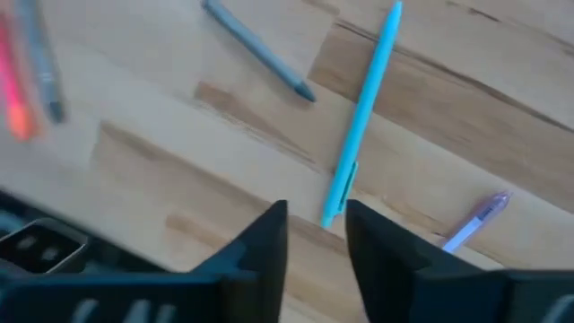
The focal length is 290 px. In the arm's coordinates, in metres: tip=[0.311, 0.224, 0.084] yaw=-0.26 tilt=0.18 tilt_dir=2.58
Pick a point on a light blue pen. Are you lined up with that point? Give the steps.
Light blue pen: pixel (360, 115)
Where the gripper would land: (332, 149)
Error right in the image ≈ 0.017 m
Error up in the image ≈ 0.023 m
Image right, in the arm's axes = (cos(yaw), sin(yaw)) = (cos(-0.26), sin(-0.26)) = (0.966, -0.257)
Image up, in the arm's axes = (-sin(yaw), cos(yaw)) = (0.257, 0.966)
Move = error right × image right + error up × image up = 0.017 × (0.966, -0.257) + 0.023 × (0.257, 0.966) = (0.022, 0.018) m
Goal = tip + move = (0.311, 0.224) + (0.022, 0.018) = (0.333, 0.242) m
Length of the move = √(0.022² + 0.018²) = 0.028 m
Lined up (within 0.02 m)? 0.028 ≥ 0.02, so no
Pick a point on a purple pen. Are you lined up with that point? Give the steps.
Purple pen: pixel (475, 221)
Where the gripper would land: (332, 149)
Error right in the image ≈ 0.098 m
Error up in the image ≈ -0.046 m
Image right, in the arm's axes = (cos(yaw), sin(yaw)) = (cos(-0.26), sin(-0.26)) = (0.966, -0.257)
Image up, in the arm's axes = (-sin(yaw), cos(yaw)) = (0.257, 0.966)
Move = error right × image right + error up × image up = 0.098 × (0.966, -0.257) + (-0.046) × (0.257, 0.966) = (0.083, -0.070) m
Goal = tip + move = (0.311, 0.224) + (0.083, -0.070) = (0.394, 0.154) m
Length of the move = √(0.083² + (-0.070)²) = 0.109 m
Lined up (within 0.02 m)? 0.109 ≥ 0.02, so no
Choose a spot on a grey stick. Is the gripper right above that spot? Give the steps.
Grey stick: pixel (258, 50)
Where the gripper would land: (332, 149)
Error right in the image ≈ -0.049 m
Error up in the image ≈ 0.063 m
Image right, in the arm's axes = (cos(yaw), sin(yaw)) = (cos(-0.26), sin(-0.26)) = (0.966, -0.257)
Image up, in the arm's axes = (-sin(yaw), cos(yaw)) = (0.257, 0.966)
Move = error right × image right + error up × image up = -0.049 × (0.966, -0.257) + 0.063 × (0.257, 0.966) = (-0.031, 0.073) m
Goal = tip + move = (0.311, 0.224) + (-0.031, 0.073) = (0.280, 0.297) m
Length of the move = √((-0.031)² + 0.073²) = 0.079 m
Lined up (within 0.02 m)? 0.079 ≥ 0.02, so no
